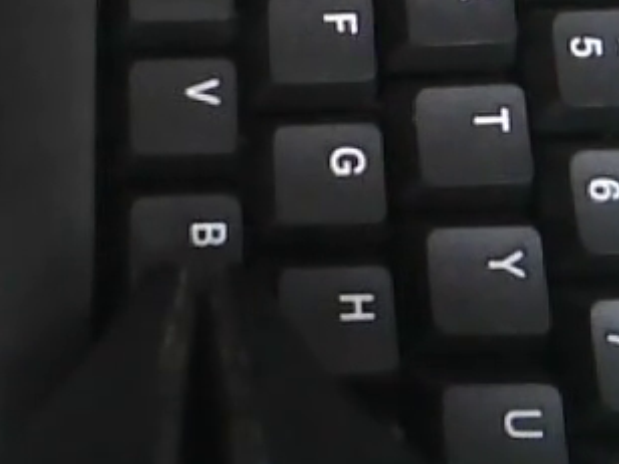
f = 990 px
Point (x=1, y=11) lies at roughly 13.2 cm from the camera.
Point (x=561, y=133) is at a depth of 13.5 cm.
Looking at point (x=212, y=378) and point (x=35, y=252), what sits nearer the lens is point (x=212, y=378).
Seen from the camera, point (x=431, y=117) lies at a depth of 13.2 cm.
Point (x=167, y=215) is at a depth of 12.8 cm.
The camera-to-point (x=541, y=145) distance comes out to 13.5 cm.
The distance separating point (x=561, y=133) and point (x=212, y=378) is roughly 6.1 cm.
